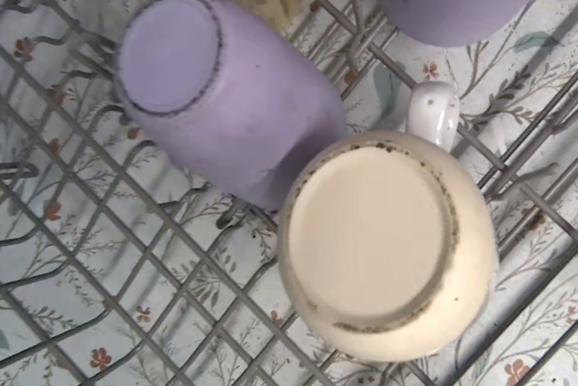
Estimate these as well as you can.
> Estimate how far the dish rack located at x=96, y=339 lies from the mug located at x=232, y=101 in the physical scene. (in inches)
9.8
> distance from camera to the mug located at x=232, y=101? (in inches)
7.3
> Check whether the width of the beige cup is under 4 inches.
yes
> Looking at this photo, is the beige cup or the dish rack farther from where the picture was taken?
dish rack
